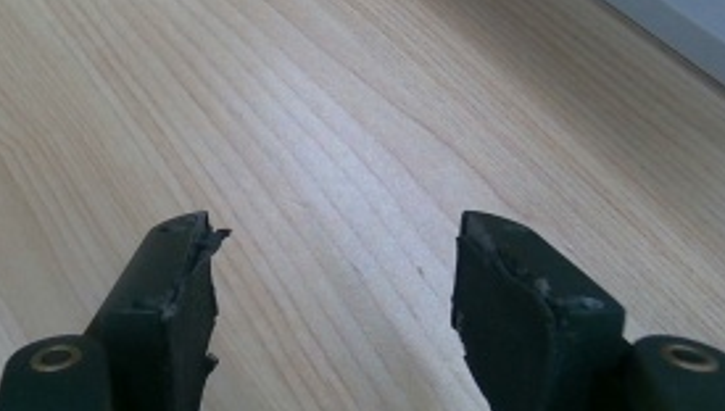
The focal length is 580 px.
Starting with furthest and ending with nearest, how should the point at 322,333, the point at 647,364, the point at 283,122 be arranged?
the point at 283,122 > the point at 322,333 > the point at 647,364

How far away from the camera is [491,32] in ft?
0.633

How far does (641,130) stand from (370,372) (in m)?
0.106

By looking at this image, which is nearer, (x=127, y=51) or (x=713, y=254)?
(x=713, y=254)

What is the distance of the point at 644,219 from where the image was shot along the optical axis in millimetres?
168

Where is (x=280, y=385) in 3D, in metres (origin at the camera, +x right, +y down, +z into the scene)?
(-0.022, 0.049, 0.153)

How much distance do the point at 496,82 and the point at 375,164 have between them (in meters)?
0.046

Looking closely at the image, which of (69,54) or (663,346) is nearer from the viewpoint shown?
(663,346)

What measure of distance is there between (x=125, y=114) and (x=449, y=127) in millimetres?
107

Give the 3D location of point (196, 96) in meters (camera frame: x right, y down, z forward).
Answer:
(-0.056, -0.037, 0.188)

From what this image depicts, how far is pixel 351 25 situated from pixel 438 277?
0.091 m

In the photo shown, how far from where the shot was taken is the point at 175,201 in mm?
174

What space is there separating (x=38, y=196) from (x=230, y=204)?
66 millimetres

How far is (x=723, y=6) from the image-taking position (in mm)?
178

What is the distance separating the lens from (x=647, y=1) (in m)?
0.182

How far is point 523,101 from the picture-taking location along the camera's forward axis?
18.3 cm

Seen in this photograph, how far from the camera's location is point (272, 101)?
0.186m

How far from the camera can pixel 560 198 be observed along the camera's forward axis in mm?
171

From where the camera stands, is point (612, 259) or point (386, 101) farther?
point (386, 101)

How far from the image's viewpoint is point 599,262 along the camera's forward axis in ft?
0.536

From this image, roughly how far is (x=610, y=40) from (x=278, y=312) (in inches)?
5.20

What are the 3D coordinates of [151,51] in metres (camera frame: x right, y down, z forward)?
(-0.074, -0.054, 0.196)

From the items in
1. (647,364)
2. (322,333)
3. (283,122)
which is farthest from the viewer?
(283,122)
